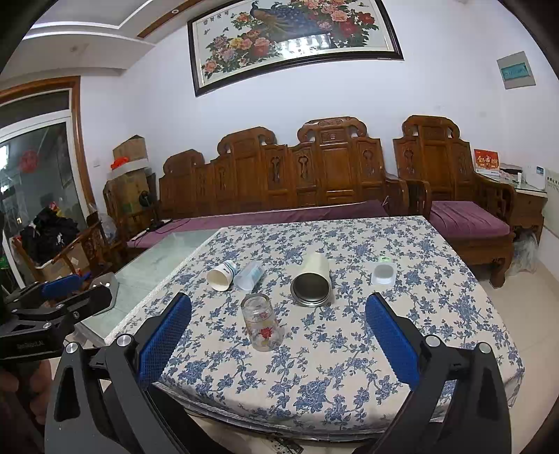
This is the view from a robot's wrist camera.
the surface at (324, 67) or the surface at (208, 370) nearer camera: the surface at (208, 370)
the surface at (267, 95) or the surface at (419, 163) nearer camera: the surface at (419, 163)
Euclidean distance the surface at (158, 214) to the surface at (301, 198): 5.0 ft
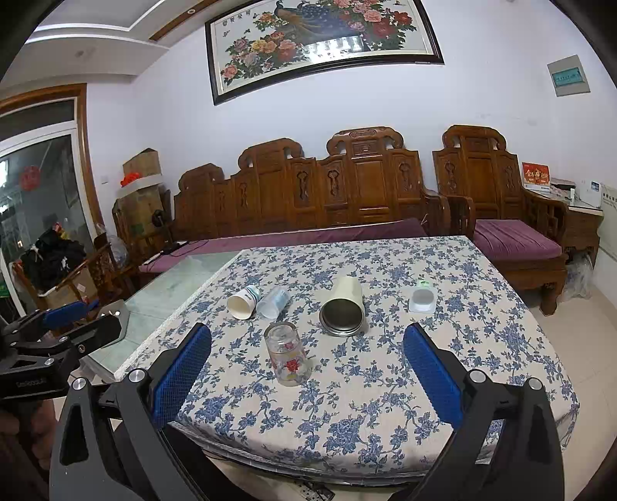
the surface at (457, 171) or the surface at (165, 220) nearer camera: the surface at (457, 171)
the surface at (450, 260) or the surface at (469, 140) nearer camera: the surface at (450, 260)
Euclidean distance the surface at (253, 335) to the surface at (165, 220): 6.2 ft
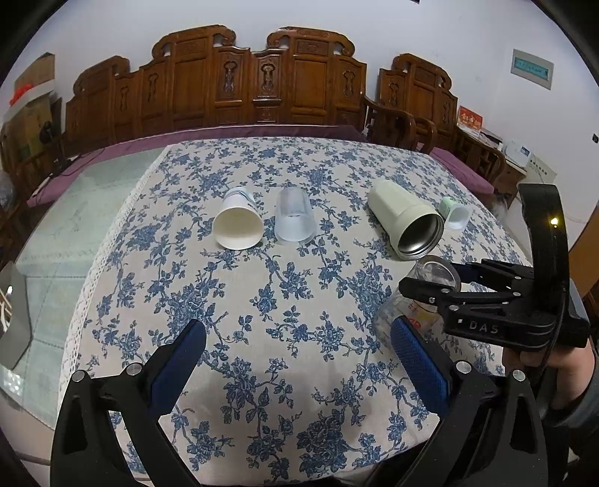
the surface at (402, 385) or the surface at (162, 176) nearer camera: the surface at (402, 385)
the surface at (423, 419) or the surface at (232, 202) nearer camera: the surface at (423, 419)
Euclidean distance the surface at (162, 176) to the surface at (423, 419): 2.2 ft
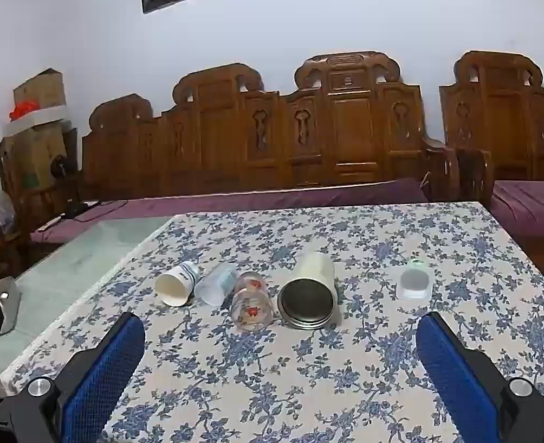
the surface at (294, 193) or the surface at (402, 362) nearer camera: the surface at (402, 362)
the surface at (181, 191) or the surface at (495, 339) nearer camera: the surface at (495, 339)
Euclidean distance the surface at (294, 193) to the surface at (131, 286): 3.2 ft
